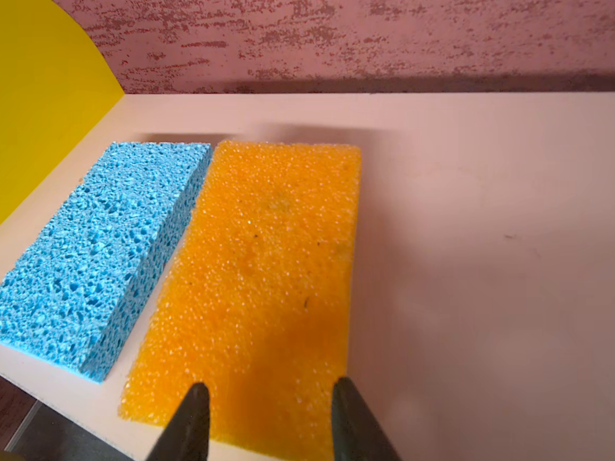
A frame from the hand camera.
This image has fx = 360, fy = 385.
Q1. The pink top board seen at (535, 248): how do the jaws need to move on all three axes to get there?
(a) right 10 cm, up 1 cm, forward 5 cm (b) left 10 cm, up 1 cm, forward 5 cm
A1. a

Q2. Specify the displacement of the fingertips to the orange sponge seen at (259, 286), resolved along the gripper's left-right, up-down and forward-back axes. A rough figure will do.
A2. left 0 cm, up 0 cm, forward 4 cm

